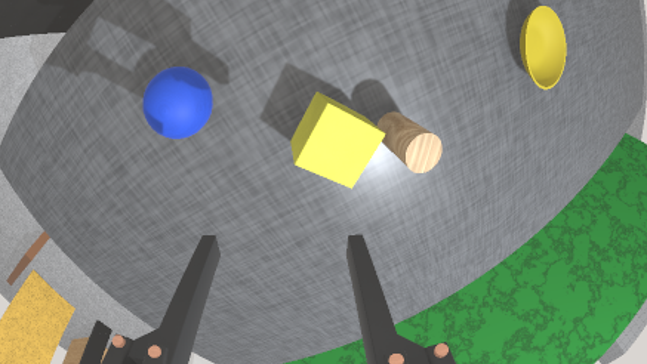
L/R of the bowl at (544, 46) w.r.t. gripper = Right.
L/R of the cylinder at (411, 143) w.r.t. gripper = Right.
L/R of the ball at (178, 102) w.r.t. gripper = Left.
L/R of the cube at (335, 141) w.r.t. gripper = Right.
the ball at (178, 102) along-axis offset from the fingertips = 2.8 inches.
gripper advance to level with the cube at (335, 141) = 3.3 inches.
